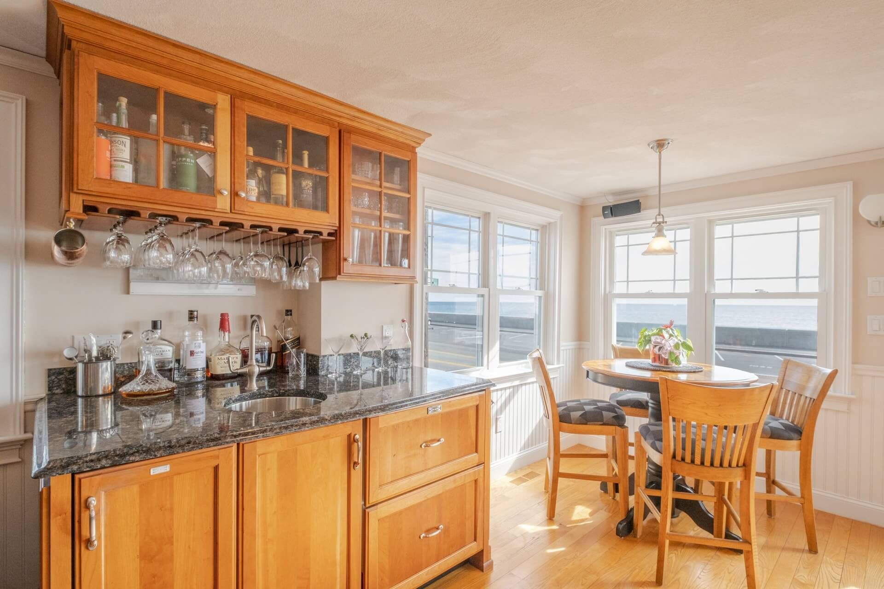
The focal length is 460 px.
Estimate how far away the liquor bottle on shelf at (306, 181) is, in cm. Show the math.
Edge pixels: (306, 150), (306, 208)
Real size ≈ 26.9 cm
Apparent size = 208 - 150 = 58 px
Depth = focal length × real size / apparent size = 460 × 26.9 / 58 = 213.3 cm
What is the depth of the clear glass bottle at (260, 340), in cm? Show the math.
Edge pixels: (254, 314), (260, 366)
Real size ≈ 26.8 cm
Apparent size = √((260 - 254)² + (366 - 314)²) = 52 px
Depth = focal length × real size / apparent size = 460 × 26.8 / 52 = 237.1 cm
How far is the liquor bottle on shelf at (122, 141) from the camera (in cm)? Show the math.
Edge pixels: (120, 96), (122, 181)
Real size ≈ 30.2 cm
Apparent size = √((122 - 120)² + (181 - 96)²) = 85 px
Depth = focal length × real size / apparent size = 460 × 30.2 / 85 = 163.4 cm
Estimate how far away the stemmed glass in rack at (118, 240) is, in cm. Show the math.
Edge pixels: (120, 216), (120, 267)
Real size ≈ 19.0 cm
Apparent size = 267 - 216 = 51 px
Depth = focal length × real size / apparent size = 460 × 19.0 / 51 = 171.4 cm
